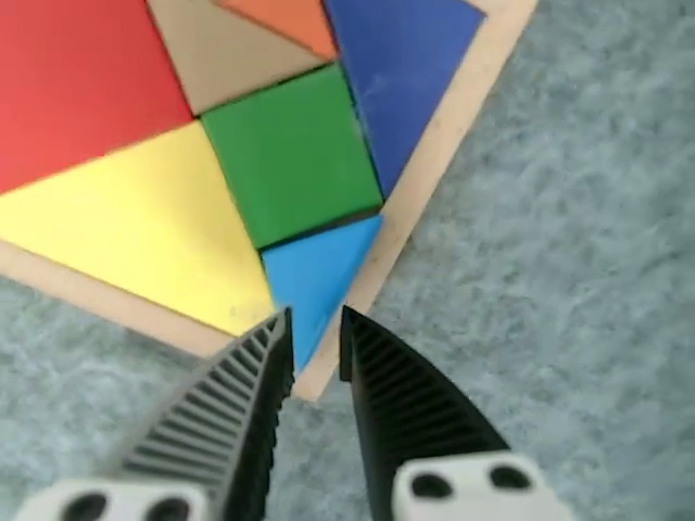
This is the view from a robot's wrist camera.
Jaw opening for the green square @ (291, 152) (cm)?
3.5 centimetres
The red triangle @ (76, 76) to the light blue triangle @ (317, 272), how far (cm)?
7.3 centimetres
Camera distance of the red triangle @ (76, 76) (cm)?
11.4 centimetres
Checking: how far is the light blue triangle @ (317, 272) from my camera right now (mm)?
130 millimetres
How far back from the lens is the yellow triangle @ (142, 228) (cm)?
12.7 centimetres
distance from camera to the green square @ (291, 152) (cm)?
12.0 centimetres
